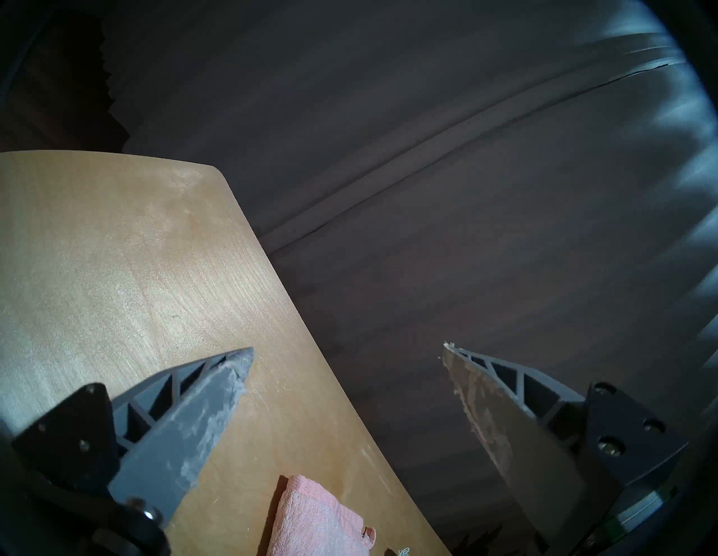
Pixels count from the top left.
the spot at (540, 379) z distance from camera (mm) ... 72
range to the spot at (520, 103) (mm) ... 729
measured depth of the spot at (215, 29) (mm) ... 829
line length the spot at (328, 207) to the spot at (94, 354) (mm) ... 810
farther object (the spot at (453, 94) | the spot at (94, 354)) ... spot at (453, 94)
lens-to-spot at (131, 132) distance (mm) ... 1006
